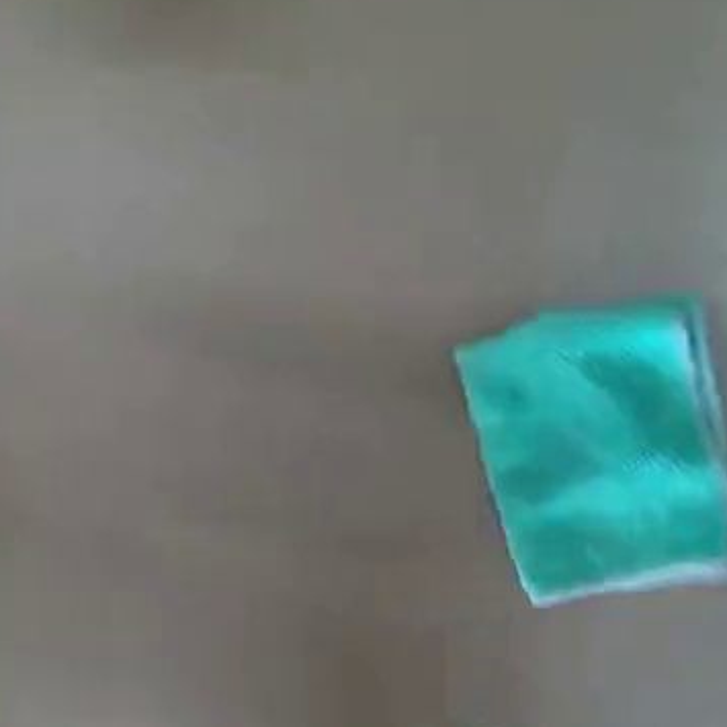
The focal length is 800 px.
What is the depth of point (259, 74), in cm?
44.7
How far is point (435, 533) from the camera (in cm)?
45.5
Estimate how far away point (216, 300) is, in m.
0.483
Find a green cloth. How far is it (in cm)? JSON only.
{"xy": [592, 404], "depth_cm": 39.2}
